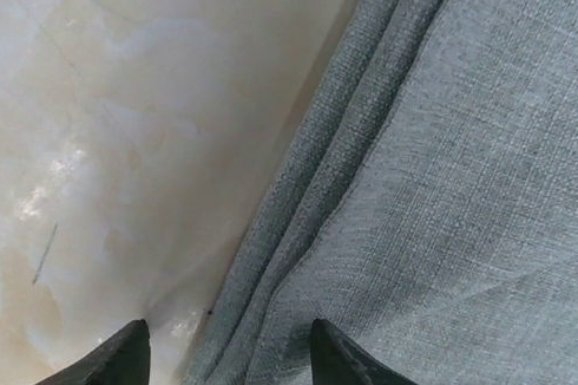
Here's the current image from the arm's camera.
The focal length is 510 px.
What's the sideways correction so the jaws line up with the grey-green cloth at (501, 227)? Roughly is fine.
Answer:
Right by 8 cm.
